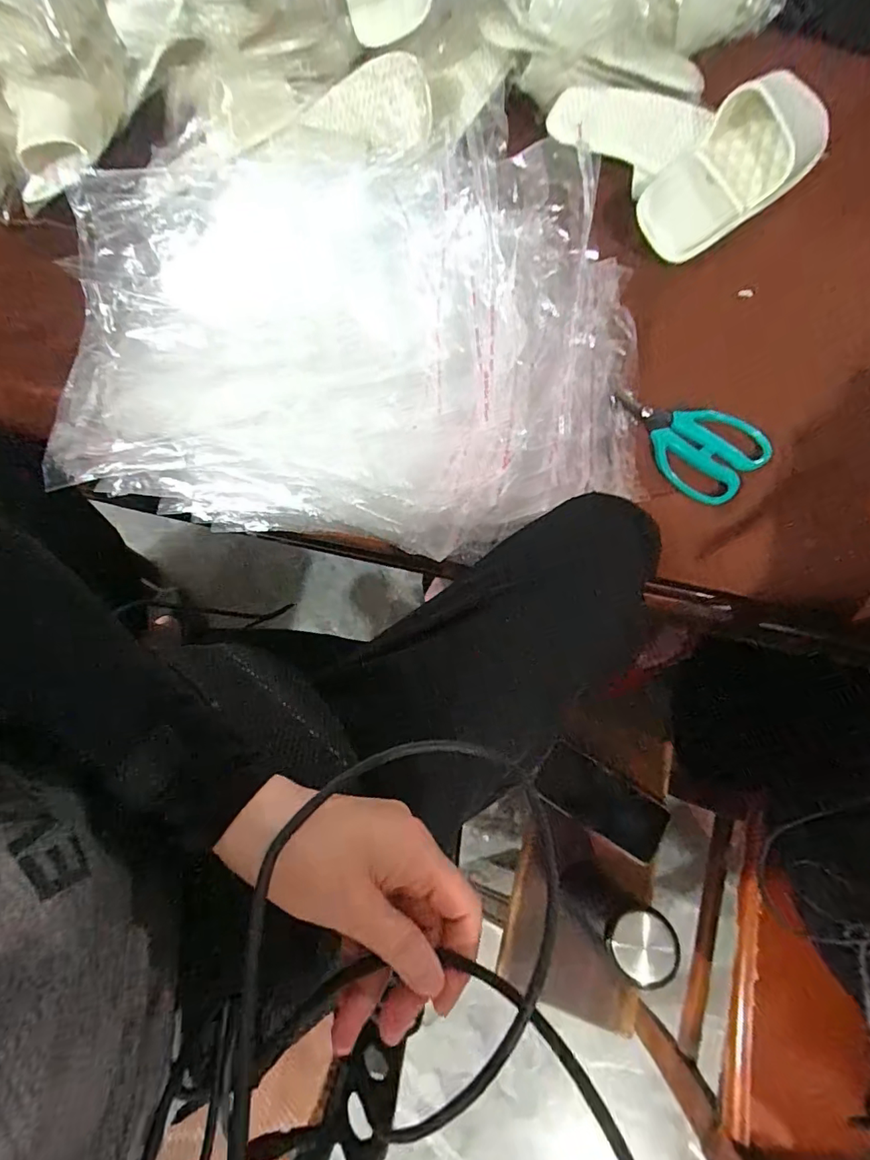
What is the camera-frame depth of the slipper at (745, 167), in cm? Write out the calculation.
Opposite edges: (653, 250), (813, 90)
True size across the line of sight ≈ 22.7 cm
Size in the image = sqrt((813 - 653)^2 + (250 - 90)^2) = 226 px
Focal length ≈ 510 px
Depth = focal length * true size / size in the image = 510 * 22.7 / 226 = 51.2 cm
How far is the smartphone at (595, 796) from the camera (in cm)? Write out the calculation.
Opposite edges: (543, 765), (663, 838)
True size across the line of sight ≈ 17.9 cm
Size in the image = sqrt((663 - 543)^2 + (838 - 765)^2) = 140 px
Depth = focal length * true size / size in the image = 510 * 17.9 / 140 = 65.2 cm
